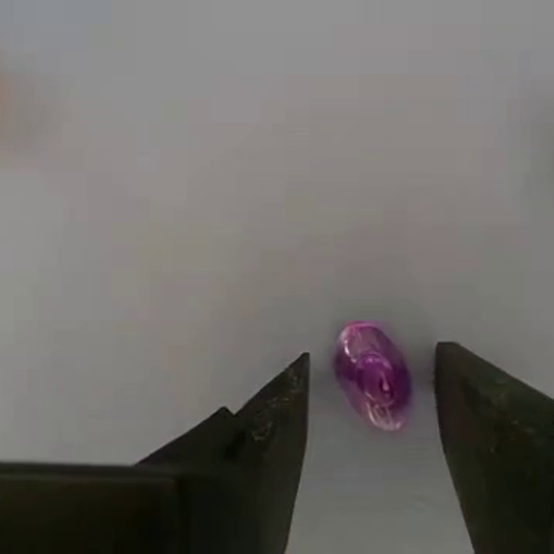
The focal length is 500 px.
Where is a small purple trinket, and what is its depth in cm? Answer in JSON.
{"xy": [368, 362], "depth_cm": 10.5}
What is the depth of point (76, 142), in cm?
11.1
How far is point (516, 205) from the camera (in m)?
0.111
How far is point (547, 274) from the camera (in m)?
0.110
